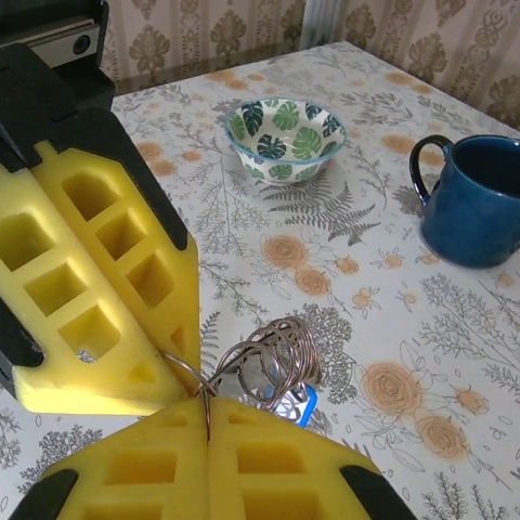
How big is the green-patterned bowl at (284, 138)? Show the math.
Real size: about 11.6 cm
Edge pixels: (231, 140), (345, 140)
Apparent size = 345 - 231 = 114 px
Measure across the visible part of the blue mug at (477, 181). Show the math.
Real size: about 11.4 cm
Edge pixels: (477, 135), (477, 267)
Apparent size = 267 - 135 = 132 px
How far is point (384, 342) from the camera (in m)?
0.327
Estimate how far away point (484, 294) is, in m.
0.358
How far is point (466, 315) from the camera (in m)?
0.343
